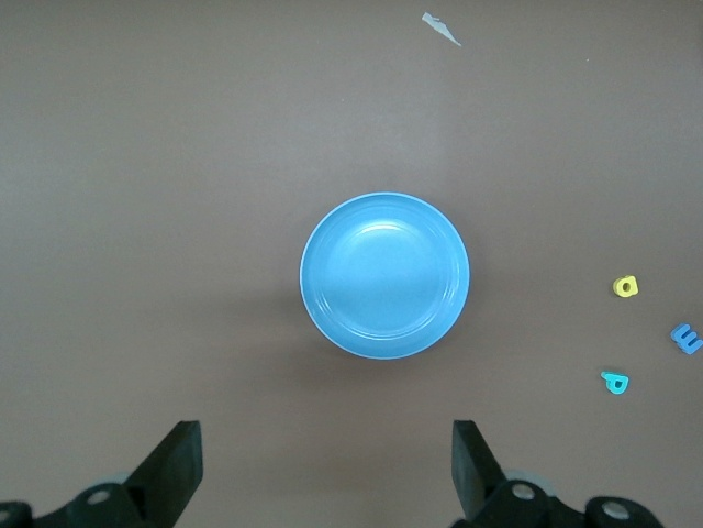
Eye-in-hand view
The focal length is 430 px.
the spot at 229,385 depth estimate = 536 mm
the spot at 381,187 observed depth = 506 mm
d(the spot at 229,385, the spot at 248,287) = 129 mm
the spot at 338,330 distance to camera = 511 mm
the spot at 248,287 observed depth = 520 mm
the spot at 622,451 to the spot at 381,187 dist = 466 mm
